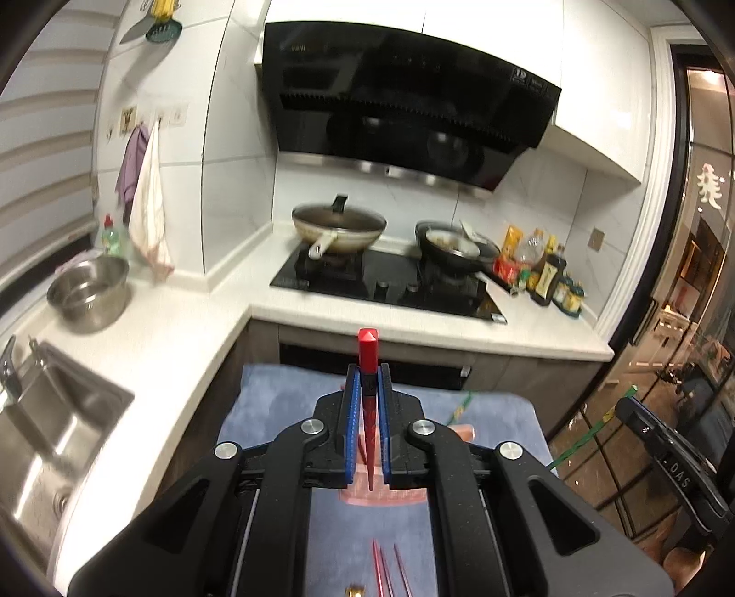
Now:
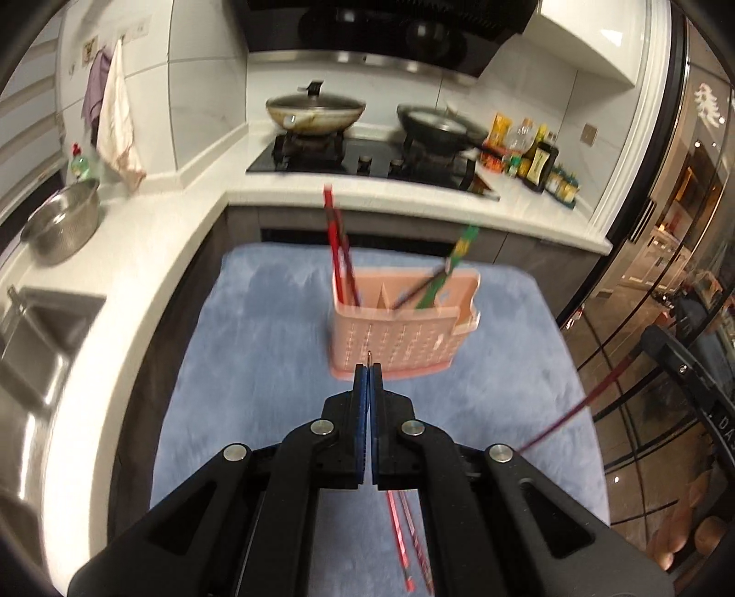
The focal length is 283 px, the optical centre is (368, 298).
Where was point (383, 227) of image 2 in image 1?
[394, 353]
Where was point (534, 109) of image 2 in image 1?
[545, 216]
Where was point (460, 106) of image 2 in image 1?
[475, 223]
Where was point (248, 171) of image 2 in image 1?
[272, 285]
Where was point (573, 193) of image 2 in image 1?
[578, 302]
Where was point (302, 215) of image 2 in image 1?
[320, 335]
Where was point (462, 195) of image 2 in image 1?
[471, 322]
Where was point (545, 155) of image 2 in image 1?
[554, 269]
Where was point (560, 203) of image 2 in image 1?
[565, 314]
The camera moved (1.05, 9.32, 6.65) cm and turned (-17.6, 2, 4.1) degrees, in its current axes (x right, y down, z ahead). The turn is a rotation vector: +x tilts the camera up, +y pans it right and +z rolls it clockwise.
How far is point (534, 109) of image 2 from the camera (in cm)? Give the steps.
In image 1: (545, 216)
Lens distortion: too large to triangulate
Estimated depth ≈ 91.3 cm
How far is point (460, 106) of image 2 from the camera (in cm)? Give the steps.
In image 1: (475, 223)
Lens distortion: too large to triangulate
Estimated depth ≈ 94.4 cm
